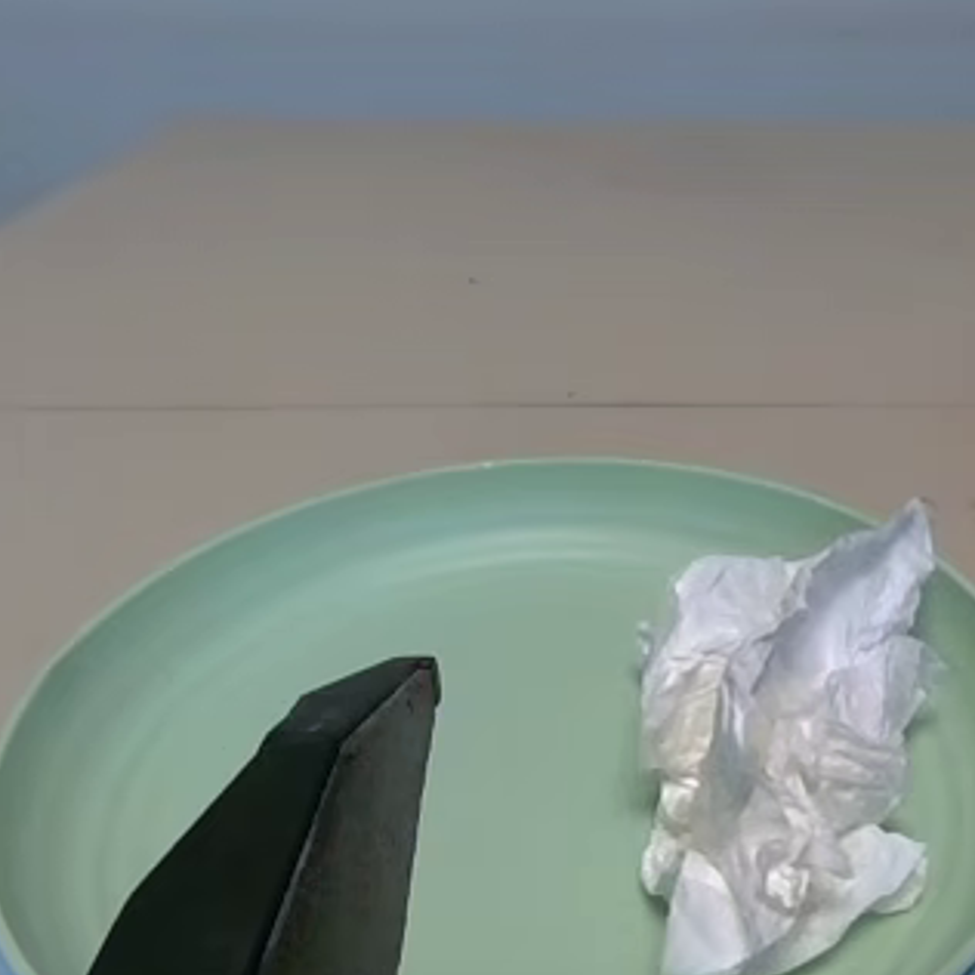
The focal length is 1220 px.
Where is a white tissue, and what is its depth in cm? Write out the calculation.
Location: (785, 671)
Edge pixels: (646, 751), (902, 751)
Size in the image = 902 - 646 = 256 px
Actual size: about 4.3 cm
Distance = focal length * actual size / size in the image = 1220 * 4.3 / 256 = 20.5 cm
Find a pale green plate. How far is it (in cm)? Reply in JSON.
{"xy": [519, 572], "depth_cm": 29.3}
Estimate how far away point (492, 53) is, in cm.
120.1
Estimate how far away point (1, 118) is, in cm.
126.6
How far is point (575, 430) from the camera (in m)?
0.41
